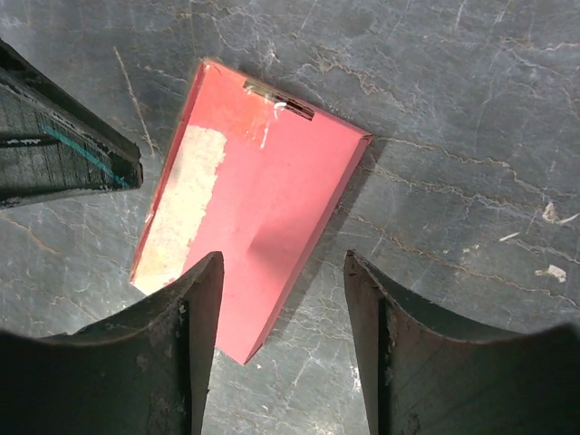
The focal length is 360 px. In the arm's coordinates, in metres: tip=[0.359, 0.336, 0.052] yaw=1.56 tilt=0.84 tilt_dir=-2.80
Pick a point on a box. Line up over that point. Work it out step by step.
Box: at (260, 163)
Where the gripper would land: (292, 255)
Error right in the image: about -0.013 m
Error up in the image: about 0.042 m
Image right, in the arm's axes = (cos(yaw), sin(yaw)) = (cos(1.56), sin(1.56)) = (0.011, 1.000)
Image up, in the arm's axes = (-sin(yaw), cos(yaw)) = (-1.000, 0.011)
Move = error right * image right + error up * image up = -0.013 * (0.011, 1.000) + 0.042 * (-1.000, 0.011) = (-0.042, -0.013) m
Goal = tip + move = (0.359, 0.336) + (-0.042, -0.013) = (0.317, 0.323) m
Distance to move = sqrt((-0.042)^2 + (-0.013)^2) = 0.044 m
Lined up before the move (within 0.02 m)? 0.044 >= 0.02, so no
